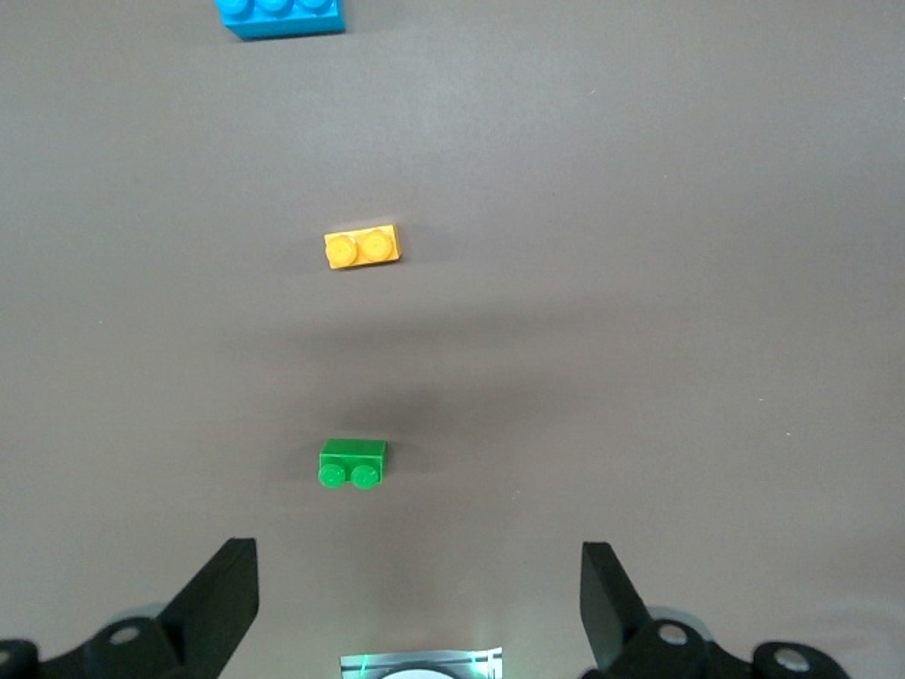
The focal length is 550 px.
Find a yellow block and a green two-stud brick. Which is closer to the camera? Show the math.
Yellow block: pixel (362, 248), depth ≈ 48.5 cm
Green two-stud brick: pixel (354, 461), depth ≈ 53.7 cm
Compare the depths: 48.5 < 53.7
Answer: yellow block
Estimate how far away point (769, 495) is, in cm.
61.0
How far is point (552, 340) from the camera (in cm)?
55.4
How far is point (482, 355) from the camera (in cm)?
55.6
